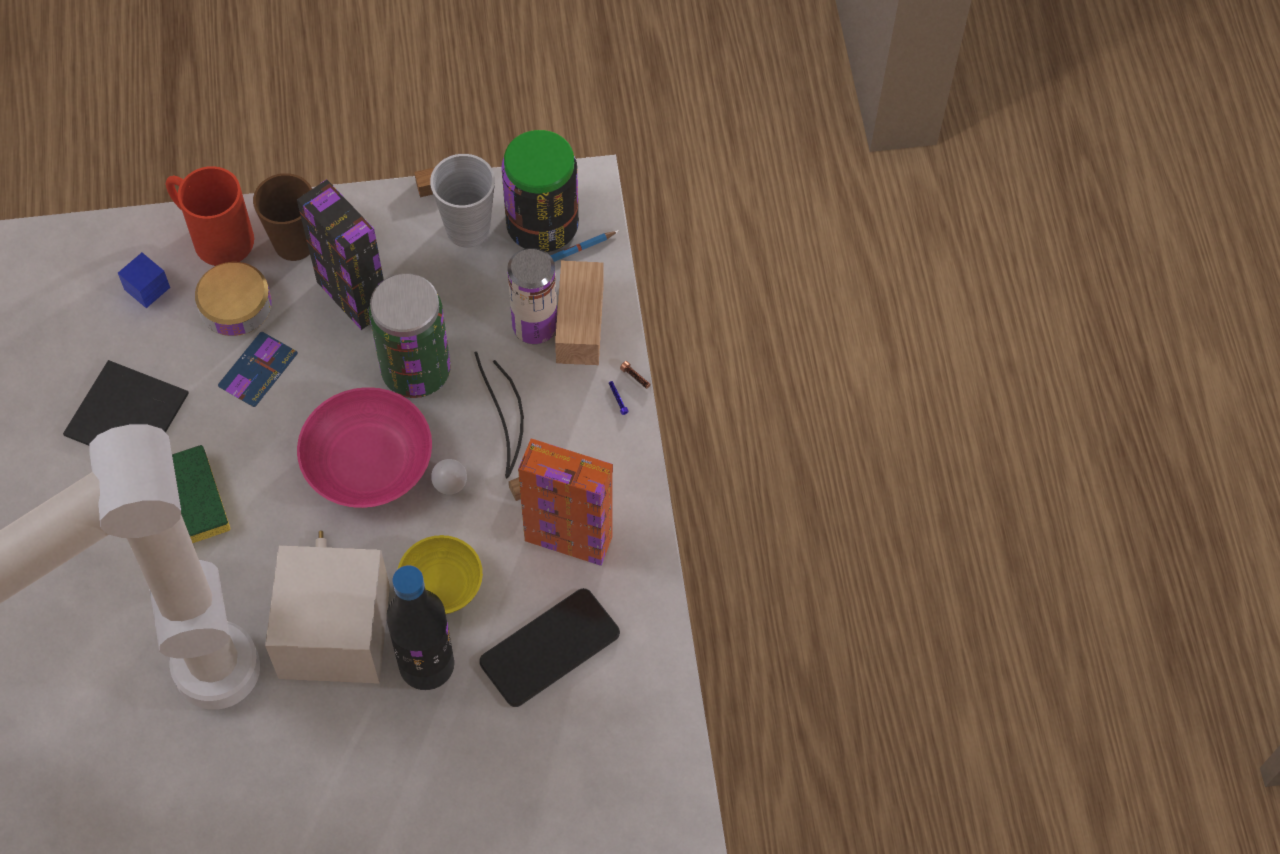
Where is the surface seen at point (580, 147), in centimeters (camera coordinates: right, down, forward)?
(-10.6, -49.6, 368.7)

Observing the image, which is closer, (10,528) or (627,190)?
(10,528)

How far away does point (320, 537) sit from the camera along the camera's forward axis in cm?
229.8

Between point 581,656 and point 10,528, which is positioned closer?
point 10,528

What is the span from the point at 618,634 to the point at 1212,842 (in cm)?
130.2

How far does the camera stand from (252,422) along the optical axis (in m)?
2.372

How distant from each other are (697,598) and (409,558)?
108.4 cm

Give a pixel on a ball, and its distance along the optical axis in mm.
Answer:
(449, 476), 2302 mm

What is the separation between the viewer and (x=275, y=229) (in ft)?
7.864

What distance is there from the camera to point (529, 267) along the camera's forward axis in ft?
7.595

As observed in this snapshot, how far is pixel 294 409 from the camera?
2.381m

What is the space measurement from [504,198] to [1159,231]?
159.7 centimetres

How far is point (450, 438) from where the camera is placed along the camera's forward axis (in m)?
2.366

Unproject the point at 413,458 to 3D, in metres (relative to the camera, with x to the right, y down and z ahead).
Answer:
(-0.255, 0.035, 2.341)

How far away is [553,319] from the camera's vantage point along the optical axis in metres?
2.394

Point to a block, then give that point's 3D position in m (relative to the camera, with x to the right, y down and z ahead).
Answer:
[579, 313], at (-0.070, -0.130, 2.388)

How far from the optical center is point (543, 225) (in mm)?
2423

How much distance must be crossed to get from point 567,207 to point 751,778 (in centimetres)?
111.4

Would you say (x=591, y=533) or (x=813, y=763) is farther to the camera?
(x=813, y=763)
